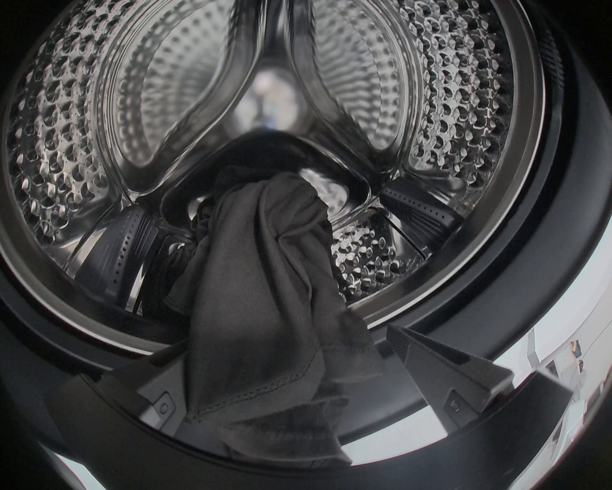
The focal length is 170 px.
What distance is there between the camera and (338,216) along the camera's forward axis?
1.131ft

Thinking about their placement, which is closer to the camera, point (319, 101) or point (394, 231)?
point (319, 101)

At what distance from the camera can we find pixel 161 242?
0.212 metres

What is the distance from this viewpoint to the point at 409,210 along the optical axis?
22.6 cm

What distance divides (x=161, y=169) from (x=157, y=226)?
0.312 feet

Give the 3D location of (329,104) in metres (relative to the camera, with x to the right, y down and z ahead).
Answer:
(0.033, -0.188, 0.180)

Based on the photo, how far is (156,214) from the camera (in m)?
0.210

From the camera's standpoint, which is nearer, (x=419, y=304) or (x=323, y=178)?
(x=419, y=304)

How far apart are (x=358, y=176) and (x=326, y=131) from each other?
0.111 metres

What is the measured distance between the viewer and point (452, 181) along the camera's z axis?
7.67 inches

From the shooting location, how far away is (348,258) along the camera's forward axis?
306mm

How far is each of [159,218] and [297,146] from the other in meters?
0.247

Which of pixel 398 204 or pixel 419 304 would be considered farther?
pixel 398 204

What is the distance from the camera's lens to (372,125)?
231 mm

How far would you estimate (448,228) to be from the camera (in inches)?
6.46

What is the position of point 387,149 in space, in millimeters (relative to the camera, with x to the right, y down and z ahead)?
(157, -181, 267)

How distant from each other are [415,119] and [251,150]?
11.21 inches
